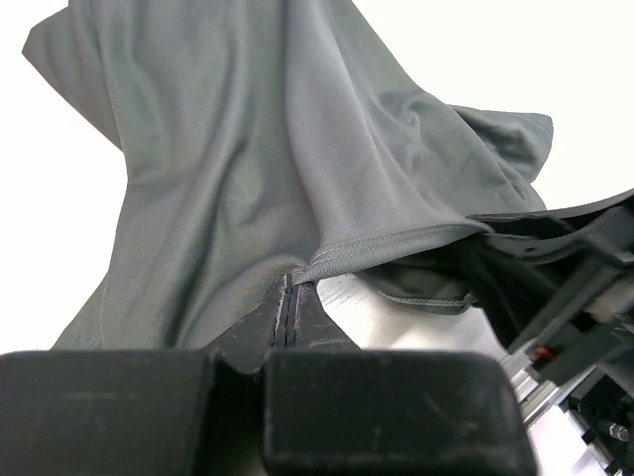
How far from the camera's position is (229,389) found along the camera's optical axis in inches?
1.80

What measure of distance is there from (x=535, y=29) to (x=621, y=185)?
0.154 metres

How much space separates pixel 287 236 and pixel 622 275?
165 millimetres

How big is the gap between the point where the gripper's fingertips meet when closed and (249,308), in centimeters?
8.7

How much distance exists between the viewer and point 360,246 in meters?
0.180

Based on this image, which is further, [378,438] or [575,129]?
[575,129]

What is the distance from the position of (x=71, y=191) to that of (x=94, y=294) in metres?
0.071

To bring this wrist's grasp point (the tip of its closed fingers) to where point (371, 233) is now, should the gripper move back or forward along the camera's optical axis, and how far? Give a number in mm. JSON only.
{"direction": "forward", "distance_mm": 39}

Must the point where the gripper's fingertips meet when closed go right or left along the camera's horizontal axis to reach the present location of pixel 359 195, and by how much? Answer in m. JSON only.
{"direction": "right", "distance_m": 0.031}

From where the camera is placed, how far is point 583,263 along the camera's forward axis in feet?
0.471

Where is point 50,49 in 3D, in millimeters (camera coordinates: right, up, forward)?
(-177, 131, 261)

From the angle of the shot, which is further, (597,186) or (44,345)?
(597,186)

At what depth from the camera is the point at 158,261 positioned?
9.08 inches

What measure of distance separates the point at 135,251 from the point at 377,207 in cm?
14.9

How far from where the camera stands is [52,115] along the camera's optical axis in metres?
0.265

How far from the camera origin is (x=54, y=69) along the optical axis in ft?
0.864

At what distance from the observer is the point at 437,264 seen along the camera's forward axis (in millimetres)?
243

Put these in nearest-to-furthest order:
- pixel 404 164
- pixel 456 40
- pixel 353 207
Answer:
pixel 353 207 < pixel 404 164 < pixel 456 40

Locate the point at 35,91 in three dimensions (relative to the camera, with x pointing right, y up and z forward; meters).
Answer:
(-0.189, 0.103, 0.265)

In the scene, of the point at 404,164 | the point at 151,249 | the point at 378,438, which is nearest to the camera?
the point at 378,438

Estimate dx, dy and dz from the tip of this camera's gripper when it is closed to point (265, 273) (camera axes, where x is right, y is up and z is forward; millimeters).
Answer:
(-21, -2, 82)

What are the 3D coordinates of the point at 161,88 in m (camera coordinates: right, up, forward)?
(-0.094, 0.098, 0.247)

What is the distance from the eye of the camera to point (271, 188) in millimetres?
247

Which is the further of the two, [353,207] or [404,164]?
[404,164]

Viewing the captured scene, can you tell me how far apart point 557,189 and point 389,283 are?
174 mm

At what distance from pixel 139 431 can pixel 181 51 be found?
0.865 ft

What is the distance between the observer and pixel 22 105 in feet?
0.861
